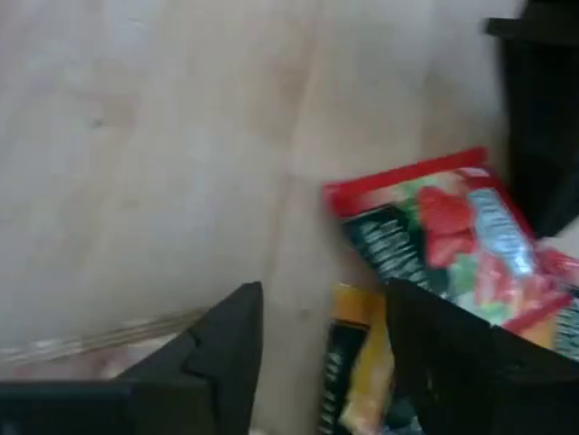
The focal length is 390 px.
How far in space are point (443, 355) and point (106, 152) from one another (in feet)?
0.316

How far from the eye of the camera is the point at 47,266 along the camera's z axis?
9.6 centimetres

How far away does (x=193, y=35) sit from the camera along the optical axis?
0.122 metres

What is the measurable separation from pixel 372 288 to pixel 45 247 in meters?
0.092

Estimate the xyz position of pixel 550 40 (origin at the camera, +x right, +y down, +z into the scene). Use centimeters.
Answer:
(7.4, -5.0, 11.1)

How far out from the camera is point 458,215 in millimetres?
128

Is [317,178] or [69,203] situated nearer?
[69,203]

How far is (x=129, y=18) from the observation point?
116 mm

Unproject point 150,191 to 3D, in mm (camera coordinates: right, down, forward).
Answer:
(-39, -7, 108)

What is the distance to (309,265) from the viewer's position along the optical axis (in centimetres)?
11.9

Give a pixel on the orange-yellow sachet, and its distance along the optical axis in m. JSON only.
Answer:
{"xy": [354, 364], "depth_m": 0.112}

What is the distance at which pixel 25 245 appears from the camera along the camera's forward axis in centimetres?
9.5

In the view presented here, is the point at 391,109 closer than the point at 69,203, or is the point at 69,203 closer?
the point at 69,203

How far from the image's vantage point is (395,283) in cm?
10.3

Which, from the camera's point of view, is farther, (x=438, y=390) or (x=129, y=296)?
(x=129, y=296)

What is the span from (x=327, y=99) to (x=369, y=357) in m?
0.084

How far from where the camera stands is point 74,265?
3.85 inches

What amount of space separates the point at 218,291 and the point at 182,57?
0.072 meters
